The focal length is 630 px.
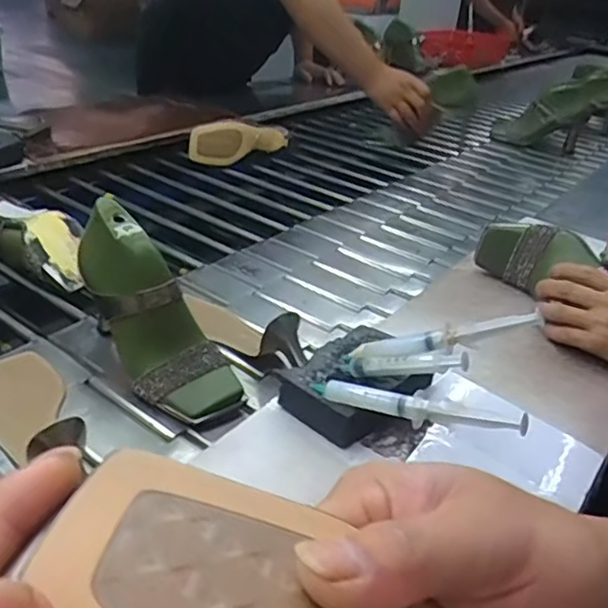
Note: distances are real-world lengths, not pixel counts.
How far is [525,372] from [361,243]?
0.43m

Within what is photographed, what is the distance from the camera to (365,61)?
1.30 metres

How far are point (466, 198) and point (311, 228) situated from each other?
1.216ft

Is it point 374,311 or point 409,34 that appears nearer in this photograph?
point 374,311

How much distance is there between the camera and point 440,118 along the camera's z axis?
52.02 inches

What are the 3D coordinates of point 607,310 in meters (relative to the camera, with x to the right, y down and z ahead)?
(0.305, 0.007, 0.630)

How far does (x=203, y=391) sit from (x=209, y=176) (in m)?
0.70

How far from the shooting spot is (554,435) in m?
0.55

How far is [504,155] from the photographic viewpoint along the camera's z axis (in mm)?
1530

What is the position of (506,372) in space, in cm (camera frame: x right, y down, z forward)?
(20.0, 6.8, 61.7)

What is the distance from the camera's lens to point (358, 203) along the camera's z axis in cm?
116.5

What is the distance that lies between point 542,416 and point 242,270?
0.46m

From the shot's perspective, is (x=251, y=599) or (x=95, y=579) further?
(x=251, y=599)

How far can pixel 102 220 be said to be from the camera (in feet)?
1.99

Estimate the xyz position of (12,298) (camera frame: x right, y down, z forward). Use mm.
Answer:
(-496, -9, 1067)

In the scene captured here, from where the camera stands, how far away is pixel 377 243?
100.1 centimetres

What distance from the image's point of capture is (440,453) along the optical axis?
1.717 ft

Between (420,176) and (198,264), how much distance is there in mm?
629

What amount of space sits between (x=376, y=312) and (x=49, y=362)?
1.289 feet

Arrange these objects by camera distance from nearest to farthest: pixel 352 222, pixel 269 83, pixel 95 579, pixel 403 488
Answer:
pixel 95 579
pixel 403 488
pixel 352 222
pixel 269 83

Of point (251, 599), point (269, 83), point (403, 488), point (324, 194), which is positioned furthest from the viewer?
point (269, 83)

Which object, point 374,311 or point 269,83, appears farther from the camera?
point 269,83

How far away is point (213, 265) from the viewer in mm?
881
